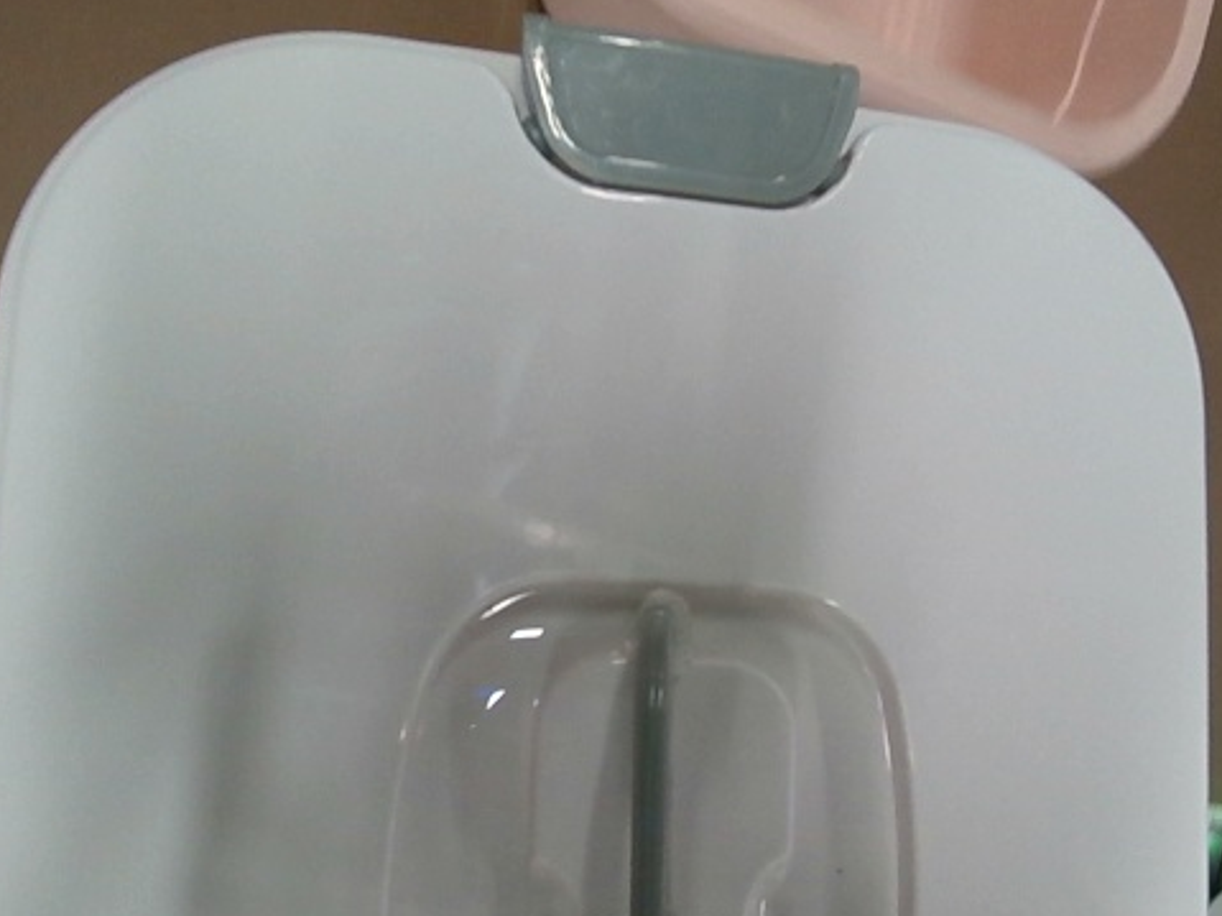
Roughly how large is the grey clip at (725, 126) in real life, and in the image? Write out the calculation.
Real size ≈ 5.9 cm
Edges: (529, 94), (841, 145)
Apparent size = √((841 − 529)² + (145 − 94)²) = 316 px
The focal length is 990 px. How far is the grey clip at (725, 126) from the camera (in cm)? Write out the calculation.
Depth = focal length × real size ÷ apparent size = 990 × 5.9 ÷ 316 = 18.5 cm
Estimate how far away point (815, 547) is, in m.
0.207
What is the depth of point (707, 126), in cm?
18.3
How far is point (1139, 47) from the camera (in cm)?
35.6
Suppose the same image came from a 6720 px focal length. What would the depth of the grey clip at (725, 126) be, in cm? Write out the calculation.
Depth = focal length × real size ÷ apparent size = 6720 × 5.9 ÷ 316 = 125.5 cm
